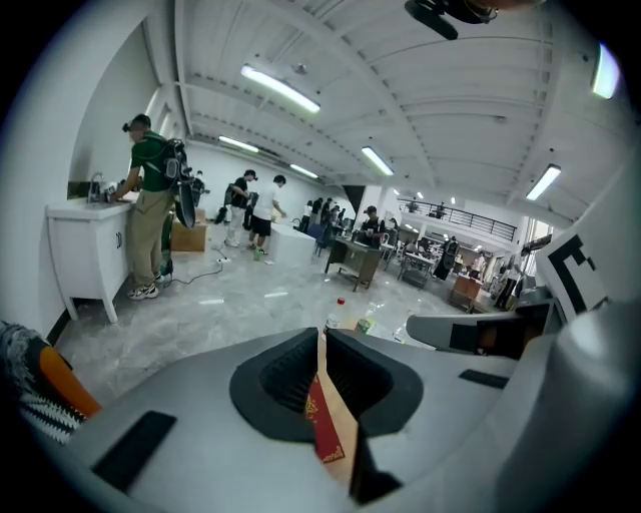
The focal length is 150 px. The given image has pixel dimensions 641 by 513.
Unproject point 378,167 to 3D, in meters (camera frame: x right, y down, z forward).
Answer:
(1.647, -2.564, 3.944)

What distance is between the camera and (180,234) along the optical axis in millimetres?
1874

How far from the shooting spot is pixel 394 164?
3.38m

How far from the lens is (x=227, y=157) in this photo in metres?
4.16

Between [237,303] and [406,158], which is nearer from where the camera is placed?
[237,303]

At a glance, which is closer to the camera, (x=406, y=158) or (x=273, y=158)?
(x=406, y=158)

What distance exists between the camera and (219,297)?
1367mm

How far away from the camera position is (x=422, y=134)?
6.231 feet

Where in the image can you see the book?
(326,433)

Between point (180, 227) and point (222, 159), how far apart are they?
12.356 feet

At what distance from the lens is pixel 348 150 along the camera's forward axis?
3476mm

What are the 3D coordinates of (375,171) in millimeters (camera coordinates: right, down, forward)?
(1694, -2658, 4337)

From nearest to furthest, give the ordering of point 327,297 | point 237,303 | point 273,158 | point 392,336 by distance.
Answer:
1. point 392,336
2. point 237,303
3. point 327,297
4. point 273,158

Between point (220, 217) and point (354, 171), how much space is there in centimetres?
418.7

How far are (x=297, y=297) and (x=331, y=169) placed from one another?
5.01 meters

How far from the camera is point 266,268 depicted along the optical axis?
95.63 inches

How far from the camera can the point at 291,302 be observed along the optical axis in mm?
1720

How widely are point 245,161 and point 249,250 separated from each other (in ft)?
12.51
